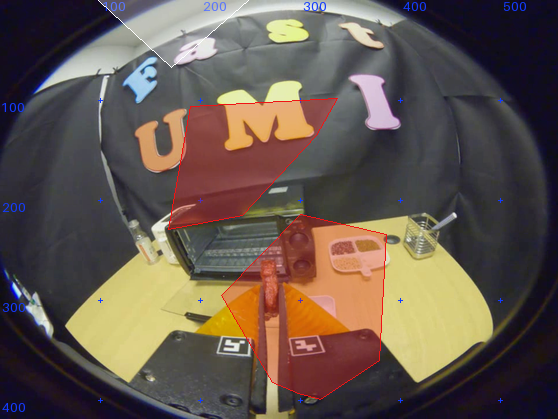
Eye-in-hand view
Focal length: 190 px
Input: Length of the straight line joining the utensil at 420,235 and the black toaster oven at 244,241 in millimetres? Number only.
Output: 504
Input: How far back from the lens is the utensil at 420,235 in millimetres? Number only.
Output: 362
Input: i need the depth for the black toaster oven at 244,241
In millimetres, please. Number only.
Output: 565
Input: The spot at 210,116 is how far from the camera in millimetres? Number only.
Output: 649
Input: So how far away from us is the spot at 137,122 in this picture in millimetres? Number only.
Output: 640
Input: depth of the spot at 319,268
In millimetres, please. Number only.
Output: 441
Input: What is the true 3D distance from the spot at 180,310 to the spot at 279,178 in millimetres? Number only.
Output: 604
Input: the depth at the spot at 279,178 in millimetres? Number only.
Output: 707
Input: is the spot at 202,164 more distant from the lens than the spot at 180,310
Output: yep
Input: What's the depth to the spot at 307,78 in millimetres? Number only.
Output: 559
